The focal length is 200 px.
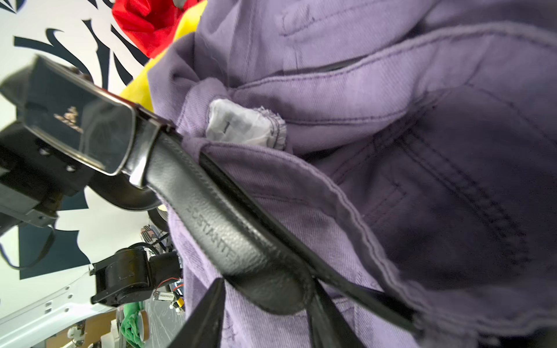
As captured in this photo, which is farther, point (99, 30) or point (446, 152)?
point (99, 30)

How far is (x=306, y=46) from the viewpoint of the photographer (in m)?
0.13

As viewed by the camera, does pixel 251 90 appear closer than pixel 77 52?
Yes

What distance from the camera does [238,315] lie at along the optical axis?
9.2 cm

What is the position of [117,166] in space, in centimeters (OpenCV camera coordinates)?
(-8.2, -0.5, 10.6)

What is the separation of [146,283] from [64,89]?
1.204 ft

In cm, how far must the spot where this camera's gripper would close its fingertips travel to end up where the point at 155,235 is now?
61.3

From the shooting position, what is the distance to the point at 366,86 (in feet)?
0.34

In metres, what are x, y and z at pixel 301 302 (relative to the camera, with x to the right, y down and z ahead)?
(0.013, 0.047, 0.077)

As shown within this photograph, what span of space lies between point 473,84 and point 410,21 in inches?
1.52

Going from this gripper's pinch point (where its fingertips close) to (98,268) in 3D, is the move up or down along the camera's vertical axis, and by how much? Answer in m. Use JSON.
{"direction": "down", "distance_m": 0.107}

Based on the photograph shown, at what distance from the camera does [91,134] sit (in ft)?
0.35

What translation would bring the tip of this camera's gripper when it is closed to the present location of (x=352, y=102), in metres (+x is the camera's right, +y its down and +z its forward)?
(0.047, -0.089, 0.015)

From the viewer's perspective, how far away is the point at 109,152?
0.11 m

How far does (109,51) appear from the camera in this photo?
54.4 cm

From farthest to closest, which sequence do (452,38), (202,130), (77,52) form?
1. (77,52)
2. (202,130)
3. (452,38)

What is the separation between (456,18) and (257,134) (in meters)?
0.10

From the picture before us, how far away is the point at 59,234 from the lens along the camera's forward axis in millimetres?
535

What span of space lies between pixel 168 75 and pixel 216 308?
0.516ft

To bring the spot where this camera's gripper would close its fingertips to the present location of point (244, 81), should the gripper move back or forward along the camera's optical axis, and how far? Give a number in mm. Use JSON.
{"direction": "forward", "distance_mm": 63}

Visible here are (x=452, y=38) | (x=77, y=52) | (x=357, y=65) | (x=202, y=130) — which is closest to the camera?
(x=452, y=38)

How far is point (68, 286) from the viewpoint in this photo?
34.0cm

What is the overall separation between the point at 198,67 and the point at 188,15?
0.09 meters

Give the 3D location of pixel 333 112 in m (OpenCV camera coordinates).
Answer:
(0.040, -0.036, 0.120)

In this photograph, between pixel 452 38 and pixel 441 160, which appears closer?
pixel 452 38

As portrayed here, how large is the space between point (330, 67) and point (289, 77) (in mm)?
26

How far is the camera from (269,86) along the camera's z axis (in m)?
0.14
